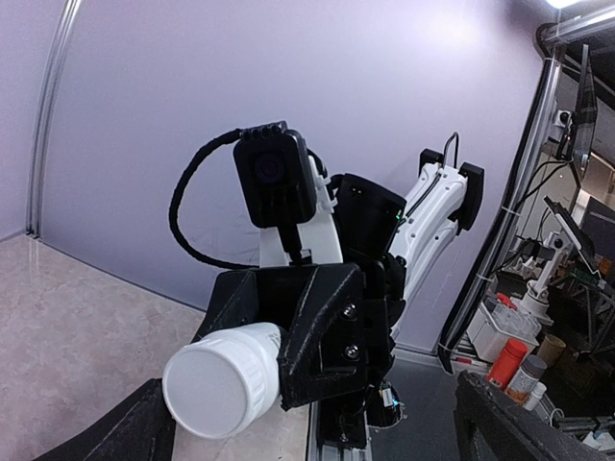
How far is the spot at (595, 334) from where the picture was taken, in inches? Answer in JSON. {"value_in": 96.1}
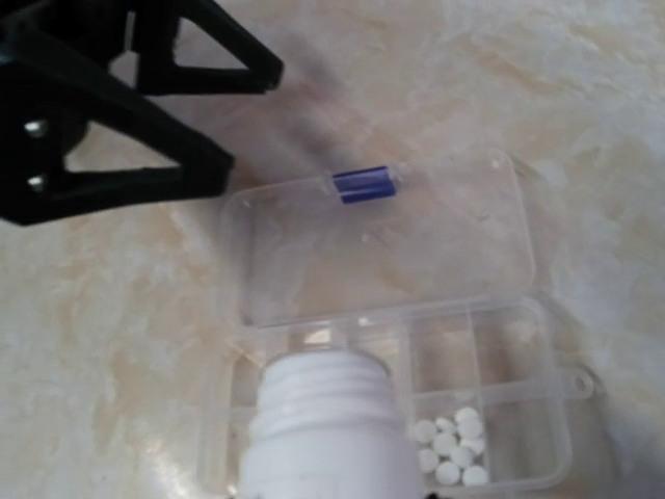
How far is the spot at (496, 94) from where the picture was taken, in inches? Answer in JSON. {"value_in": 10.1}
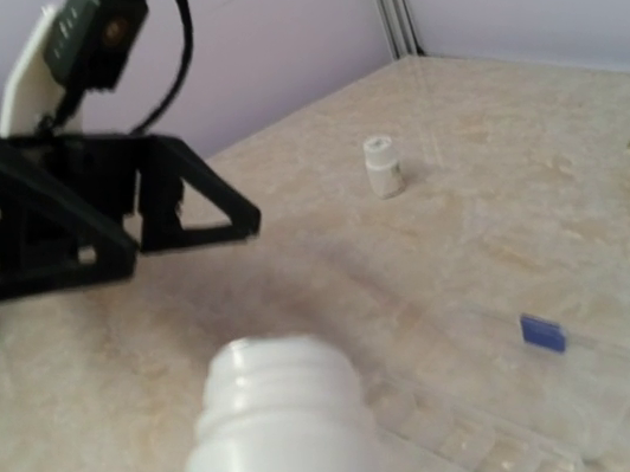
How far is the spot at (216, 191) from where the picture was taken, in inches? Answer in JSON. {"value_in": 11.9}
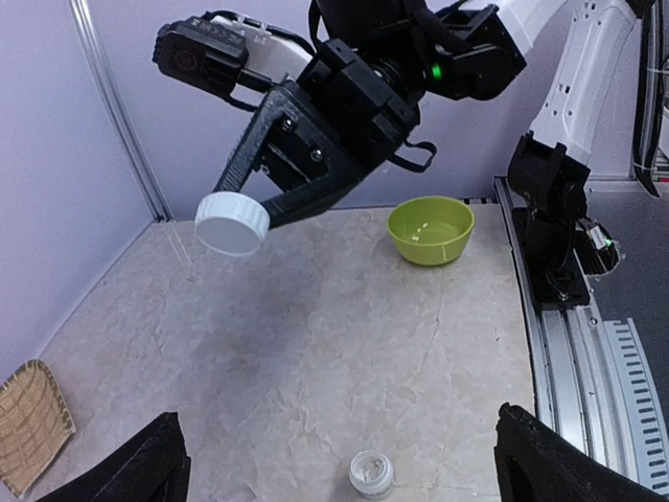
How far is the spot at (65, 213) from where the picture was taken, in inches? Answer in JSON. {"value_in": 22.3}
